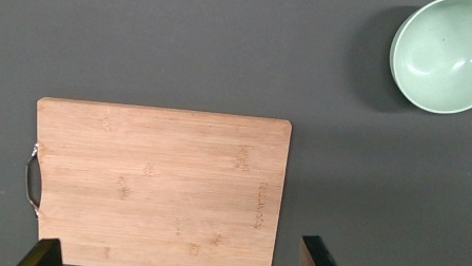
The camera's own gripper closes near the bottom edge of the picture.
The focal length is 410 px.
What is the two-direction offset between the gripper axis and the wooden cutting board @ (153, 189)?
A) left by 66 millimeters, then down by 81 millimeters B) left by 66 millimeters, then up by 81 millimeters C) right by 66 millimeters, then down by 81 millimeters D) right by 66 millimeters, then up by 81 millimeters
A
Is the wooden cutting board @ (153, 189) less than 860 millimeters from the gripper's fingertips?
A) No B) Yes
B
